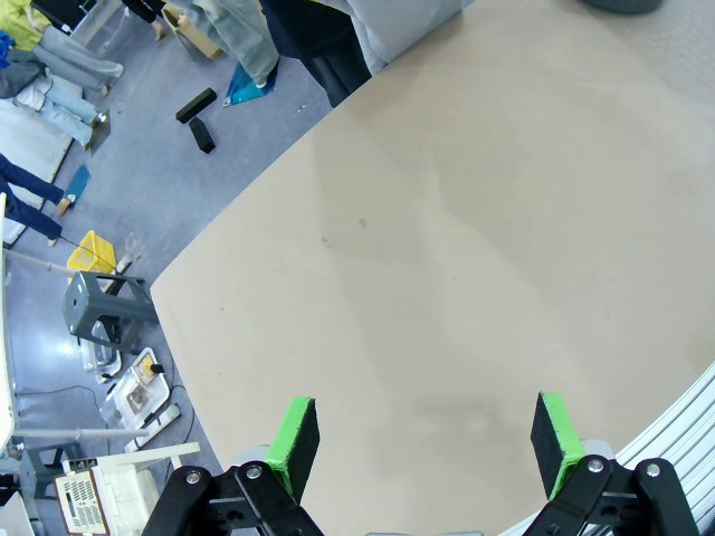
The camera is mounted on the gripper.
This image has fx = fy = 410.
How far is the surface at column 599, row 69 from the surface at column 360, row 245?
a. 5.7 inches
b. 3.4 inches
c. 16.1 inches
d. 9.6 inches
c
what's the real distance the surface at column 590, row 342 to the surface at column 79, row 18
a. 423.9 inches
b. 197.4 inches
b
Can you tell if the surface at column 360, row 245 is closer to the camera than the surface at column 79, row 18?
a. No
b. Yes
b
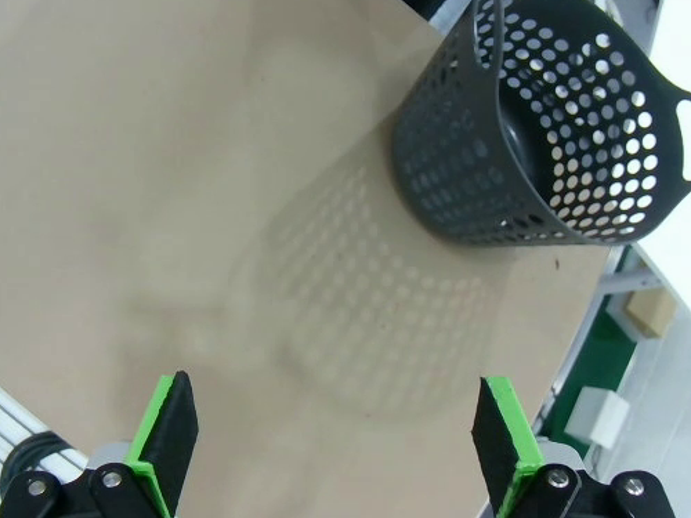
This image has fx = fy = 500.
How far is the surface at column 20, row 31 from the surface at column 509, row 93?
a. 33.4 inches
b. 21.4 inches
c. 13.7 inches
b
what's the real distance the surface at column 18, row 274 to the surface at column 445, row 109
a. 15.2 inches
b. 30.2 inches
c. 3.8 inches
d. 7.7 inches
a
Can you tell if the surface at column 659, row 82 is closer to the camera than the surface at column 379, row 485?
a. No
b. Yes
b
